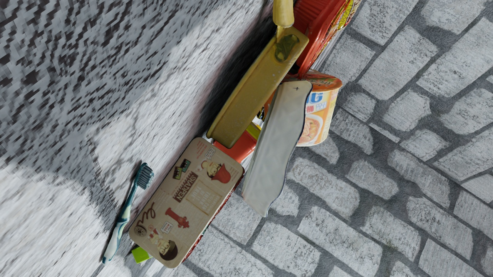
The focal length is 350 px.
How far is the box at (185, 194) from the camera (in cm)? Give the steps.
Edge pixels: (222, 151), (148, 254)
Real size across the line of sight ~ 18.3 cm
Size in the image = sqrt((222 - 148)**2 + (254 - 151)**2) = 127 px
Distance from the camera = focal length * real size / size in the image = 350 * 18.3 / 127 = 50.4 cm
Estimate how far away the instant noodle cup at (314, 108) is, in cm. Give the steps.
Edge pixels: (318, 71), (296, 145)
Real size across the line of sight ~ 14.7 cm
Size in the image = sqrt((318 - 296)**2 + (145 - 71)**2) = 77 px
Distance from the camera = focal length * real size / size in the image = 350 * 14.7 / 77 = 66.8 cm
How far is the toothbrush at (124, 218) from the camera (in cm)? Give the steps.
Edge pixels: (148, 166), (105, 264)
Real size across the line of sight ~ 12.1 cm
Size in the image = sqrt((148 - 105)**2 + (264 - 166)**2) = 107 px
Distance from the camera = focal length * real size / size in the image = 350 * 12.1 / 107 = 39.6 cm
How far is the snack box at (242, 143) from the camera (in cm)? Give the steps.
Edge pixels: (217, 148), (260, 126)
Real size across the line of sight ~ 8.8 cm
Size in the image = sqrt((260 - 217)**2 + (148 - 126)**2) = 48 px
Distance from the camera = focal length * real size / size in the image = 350 * 8.8 / 48 = 64.2 cm
